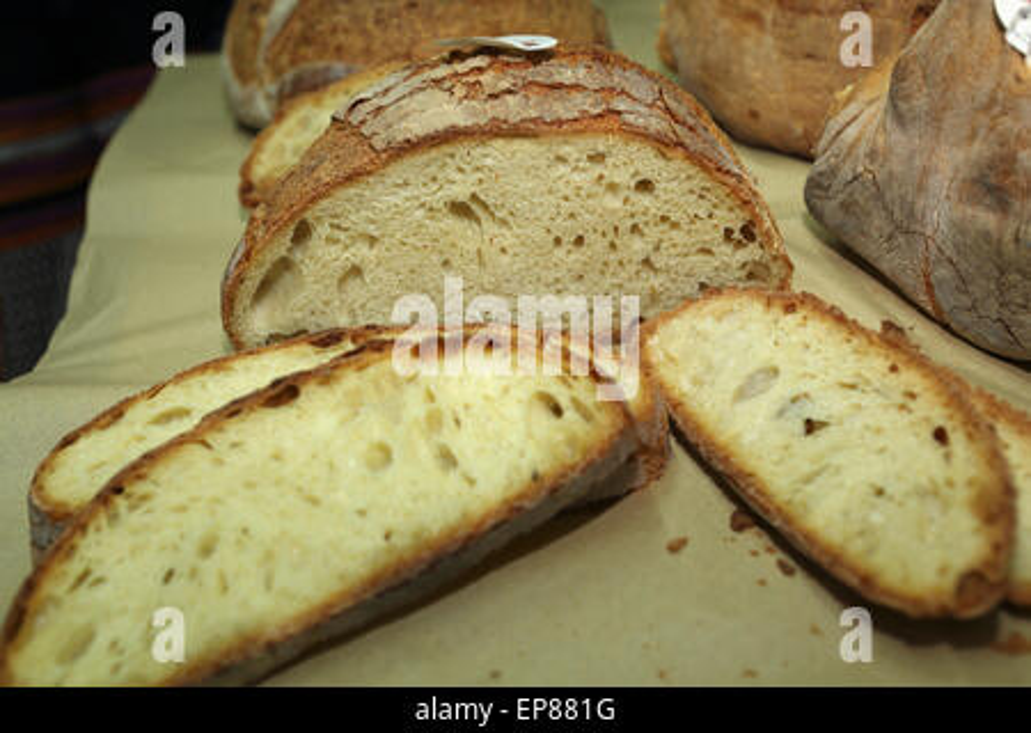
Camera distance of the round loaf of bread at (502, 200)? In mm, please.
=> 636 mm, roughly.
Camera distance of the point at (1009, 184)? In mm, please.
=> 598 mm, roughly.
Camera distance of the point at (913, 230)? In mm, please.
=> 658 mm, roughly.
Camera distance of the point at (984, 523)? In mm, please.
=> 510 mm, roughly.
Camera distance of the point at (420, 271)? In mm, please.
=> 652 mm, roughly.
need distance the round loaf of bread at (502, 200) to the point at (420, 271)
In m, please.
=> Estimated: 0.051 m.
